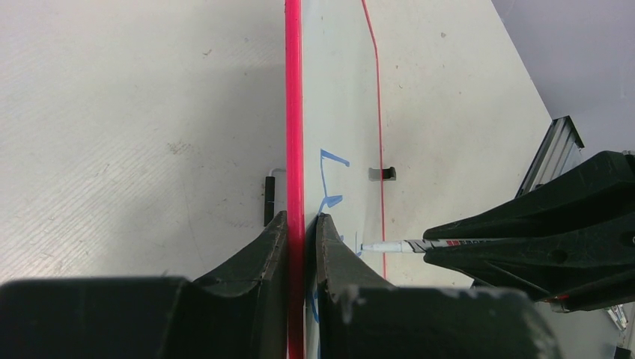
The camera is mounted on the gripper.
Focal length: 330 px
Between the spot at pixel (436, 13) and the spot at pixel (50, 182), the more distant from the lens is the spot at pixel (436, 13).
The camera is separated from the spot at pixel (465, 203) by 52.1 cm.
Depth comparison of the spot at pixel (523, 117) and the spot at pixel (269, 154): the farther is the spot at pixel (523, 117).
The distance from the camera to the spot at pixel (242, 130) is 34.1 cm.
